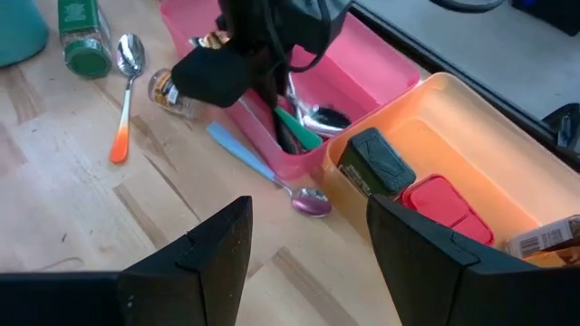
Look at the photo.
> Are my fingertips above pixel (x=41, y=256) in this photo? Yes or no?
Yes.
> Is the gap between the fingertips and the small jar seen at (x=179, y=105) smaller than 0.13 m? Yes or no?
no
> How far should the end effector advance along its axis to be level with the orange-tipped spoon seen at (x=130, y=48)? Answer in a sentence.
Along the tool axis, the orange-tipped spoon seen at (x=130, y=48) sits beyond the tool tip by 11.0 in.
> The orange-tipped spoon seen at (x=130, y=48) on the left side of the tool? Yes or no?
yes
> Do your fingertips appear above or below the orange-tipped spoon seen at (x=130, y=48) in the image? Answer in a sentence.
The fingertips appear below the orange-tipped spoon seen at (x=130, y=48) in the image.
